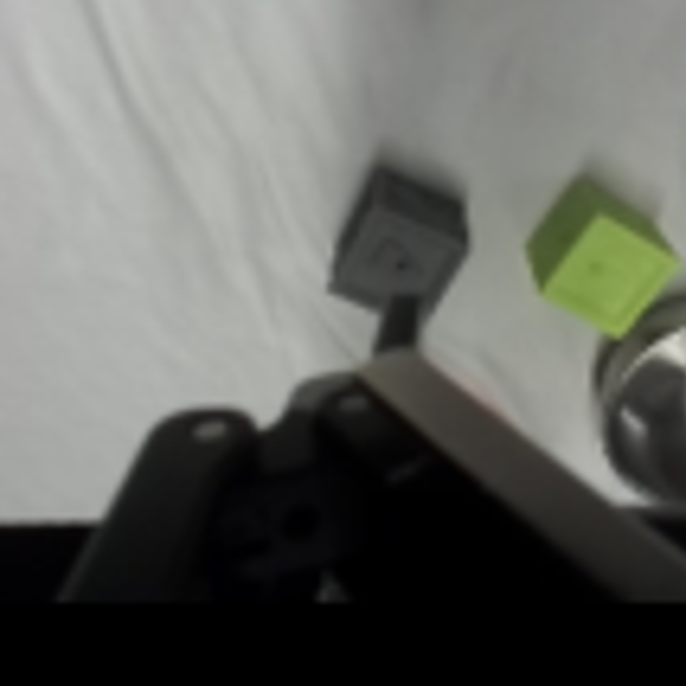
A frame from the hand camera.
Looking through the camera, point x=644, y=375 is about 445mm away.
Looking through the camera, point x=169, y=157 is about 422mm away.
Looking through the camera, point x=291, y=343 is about 472mm away.
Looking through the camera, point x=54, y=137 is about 423mm away.
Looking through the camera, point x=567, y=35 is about 363mm away.
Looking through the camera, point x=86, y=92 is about 409mm away.
